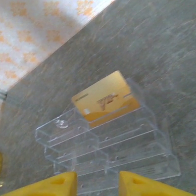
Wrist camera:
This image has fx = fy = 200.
How far apart sideways are the gripper tips and the tray at [106, 143], and in what direction? Use cm. Answer in JSON. Count right as positive.

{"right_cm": 1.2}

Would a 7.1 centimeters advance of the TCP along its approach vector fall short of the tray at [106, 143]? Answer in JSON.

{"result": true}

